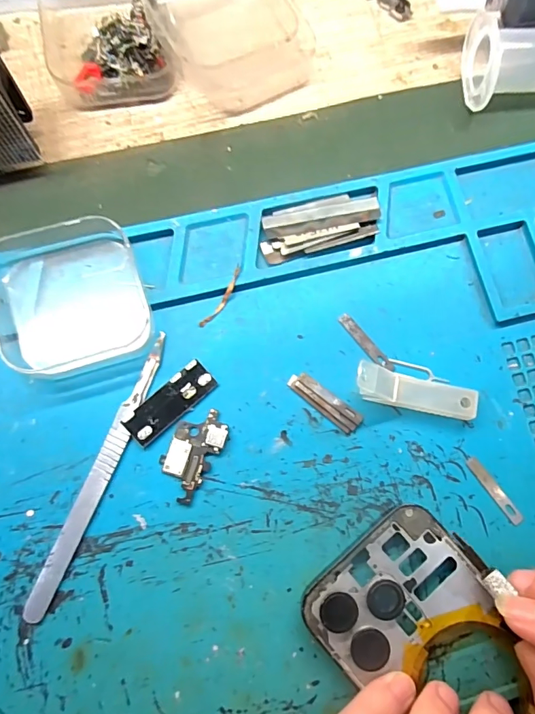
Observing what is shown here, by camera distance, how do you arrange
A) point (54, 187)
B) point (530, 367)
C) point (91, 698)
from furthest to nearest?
point (54, 187) → point (530, 367) → point (91, 698)

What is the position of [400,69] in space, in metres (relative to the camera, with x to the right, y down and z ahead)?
(0.075, -0.155, 0.257)

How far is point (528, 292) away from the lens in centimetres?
21.4

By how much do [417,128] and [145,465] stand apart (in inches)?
8.76

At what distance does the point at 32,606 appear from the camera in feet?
0.567

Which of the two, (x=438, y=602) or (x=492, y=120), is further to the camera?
(x=492, y=120)

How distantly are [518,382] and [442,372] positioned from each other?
3.8 centimetres

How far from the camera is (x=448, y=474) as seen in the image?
0.620ft

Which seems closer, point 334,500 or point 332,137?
point 334,500

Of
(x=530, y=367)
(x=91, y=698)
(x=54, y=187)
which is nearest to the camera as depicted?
(x=91, y=698)

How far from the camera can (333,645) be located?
162mm

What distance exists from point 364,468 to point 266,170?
159 millimetres

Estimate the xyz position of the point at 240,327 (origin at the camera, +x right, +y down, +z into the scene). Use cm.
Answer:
(-1.2, -1.2, 21.0)

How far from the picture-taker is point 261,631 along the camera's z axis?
17.1cm

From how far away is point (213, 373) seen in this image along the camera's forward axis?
20.3cm

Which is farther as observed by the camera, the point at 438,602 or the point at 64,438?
the point at 64,438

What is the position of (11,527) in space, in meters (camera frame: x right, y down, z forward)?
(-0.109, 0.074, 0.184)

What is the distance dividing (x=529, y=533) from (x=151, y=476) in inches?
6.82

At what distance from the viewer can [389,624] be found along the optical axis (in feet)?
0.539

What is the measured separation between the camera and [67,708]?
163mm

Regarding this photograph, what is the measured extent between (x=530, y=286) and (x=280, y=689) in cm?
22.0

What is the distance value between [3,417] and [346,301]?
0.164 metres

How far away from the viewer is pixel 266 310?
212 mm
